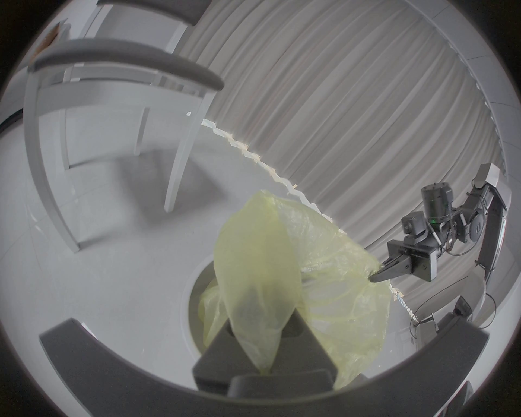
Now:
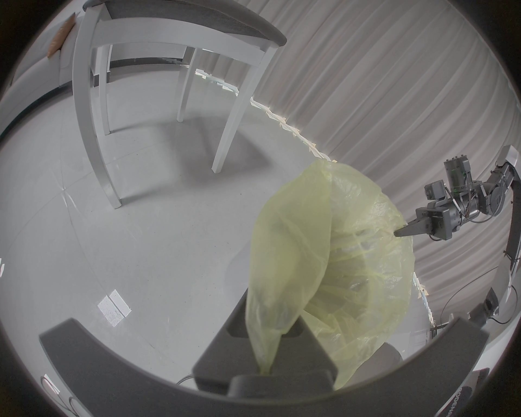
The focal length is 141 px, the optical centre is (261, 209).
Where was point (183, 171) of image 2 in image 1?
[137, 212]
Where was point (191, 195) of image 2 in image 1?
[144, 237]
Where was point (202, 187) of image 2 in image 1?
[154, 228]
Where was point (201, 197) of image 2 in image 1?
[153, 239]
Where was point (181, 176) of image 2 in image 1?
[135, 217]
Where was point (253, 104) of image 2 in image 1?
[216, 132]
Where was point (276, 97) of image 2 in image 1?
[238, 125]
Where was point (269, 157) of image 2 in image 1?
[225, 189]
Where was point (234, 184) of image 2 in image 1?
[186, 222]
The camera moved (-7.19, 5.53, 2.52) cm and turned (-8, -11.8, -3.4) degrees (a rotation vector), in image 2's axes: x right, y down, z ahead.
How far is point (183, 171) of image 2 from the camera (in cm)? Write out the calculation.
In image 1: (137, 212)
Lens distortion: too large to triangulate
Depth ≈ 42.4 cm
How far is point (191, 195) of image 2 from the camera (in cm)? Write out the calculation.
In image 1: (144, 237)
Lens distortion: too large to triangulate
Depth ≈ 39.5 cm
